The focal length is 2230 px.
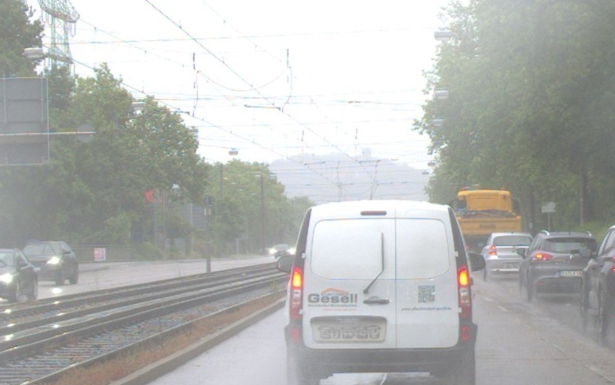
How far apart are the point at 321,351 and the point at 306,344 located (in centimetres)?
25

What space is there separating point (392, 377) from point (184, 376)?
15.2 ft

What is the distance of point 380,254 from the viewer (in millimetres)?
19367

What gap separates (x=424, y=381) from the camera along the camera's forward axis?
19.9 metres

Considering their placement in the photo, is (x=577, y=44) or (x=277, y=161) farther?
(x=577, y=44)

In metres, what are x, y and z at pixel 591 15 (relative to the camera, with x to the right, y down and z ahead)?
(9.49, -5.87, 74.55)

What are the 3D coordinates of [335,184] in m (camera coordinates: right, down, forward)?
(0.24, -0.07, 19.38)

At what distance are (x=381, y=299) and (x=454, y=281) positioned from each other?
26.0 inches

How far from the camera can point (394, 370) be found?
63.1ft

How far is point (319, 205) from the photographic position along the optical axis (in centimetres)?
1949

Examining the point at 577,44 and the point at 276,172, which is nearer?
the point at 276,172

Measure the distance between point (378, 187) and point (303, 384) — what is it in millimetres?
1818

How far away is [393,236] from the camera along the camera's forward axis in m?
19.4

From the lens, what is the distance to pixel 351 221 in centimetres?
1947

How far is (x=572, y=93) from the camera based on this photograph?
73797mm

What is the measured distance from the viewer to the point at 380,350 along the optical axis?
19.3 m

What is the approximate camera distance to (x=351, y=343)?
19.3m

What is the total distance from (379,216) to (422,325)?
39.8 inches

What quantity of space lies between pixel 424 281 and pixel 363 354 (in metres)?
0.83

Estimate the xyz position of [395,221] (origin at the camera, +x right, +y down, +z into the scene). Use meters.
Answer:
(0.77, 0.25, 19.42)
